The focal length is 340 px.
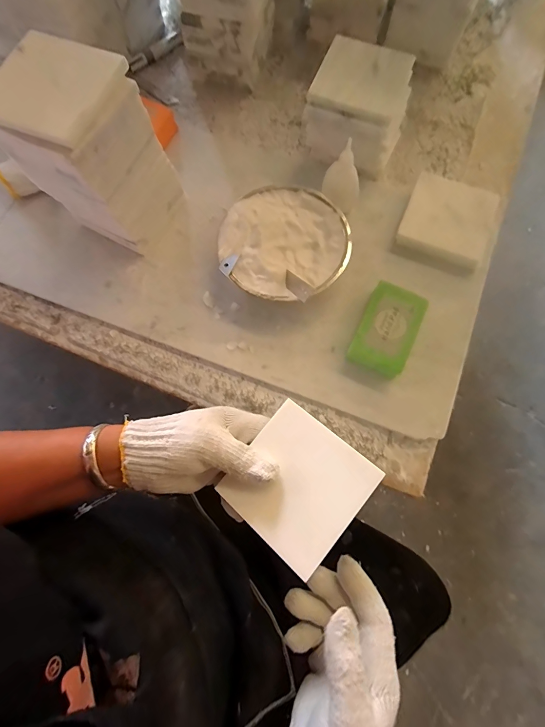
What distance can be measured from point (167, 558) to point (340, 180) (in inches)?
17.80

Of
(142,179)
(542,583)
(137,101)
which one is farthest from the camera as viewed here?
(542,583)

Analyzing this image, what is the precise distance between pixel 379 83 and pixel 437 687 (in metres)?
1.49

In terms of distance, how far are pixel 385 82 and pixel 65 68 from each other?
0.33 m

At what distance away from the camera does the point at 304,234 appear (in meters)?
0.40

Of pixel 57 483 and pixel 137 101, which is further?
pixel 137 101

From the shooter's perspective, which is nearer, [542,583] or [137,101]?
[137,101]

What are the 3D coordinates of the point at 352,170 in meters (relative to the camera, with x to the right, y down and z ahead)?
(0.092, -0.222, 0.393)

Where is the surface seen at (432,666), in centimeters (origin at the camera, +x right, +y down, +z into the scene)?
(49.1, 92.7, 104.6)

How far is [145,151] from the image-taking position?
0.36 metres

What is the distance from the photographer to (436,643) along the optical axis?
106.1 cm

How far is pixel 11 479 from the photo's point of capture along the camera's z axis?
266 mm

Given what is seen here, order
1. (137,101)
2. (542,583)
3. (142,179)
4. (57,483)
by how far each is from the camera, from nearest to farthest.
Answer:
(57,483), (137,101), (142,179), (542,583)

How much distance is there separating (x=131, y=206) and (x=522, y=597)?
142.1 centimetres

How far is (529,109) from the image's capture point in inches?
19.69

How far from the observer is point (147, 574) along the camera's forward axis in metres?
0.30

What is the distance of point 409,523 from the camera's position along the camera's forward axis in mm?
1119

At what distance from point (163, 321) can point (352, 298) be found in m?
0.23

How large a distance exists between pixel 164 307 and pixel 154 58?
0.43 meters

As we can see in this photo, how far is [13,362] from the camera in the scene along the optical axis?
1.35 metres

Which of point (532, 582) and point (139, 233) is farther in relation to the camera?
point (532, 582)

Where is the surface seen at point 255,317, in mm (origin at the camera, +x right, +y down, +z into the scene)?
(-20, -55, 409)

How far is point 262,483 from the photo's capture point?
270 mm
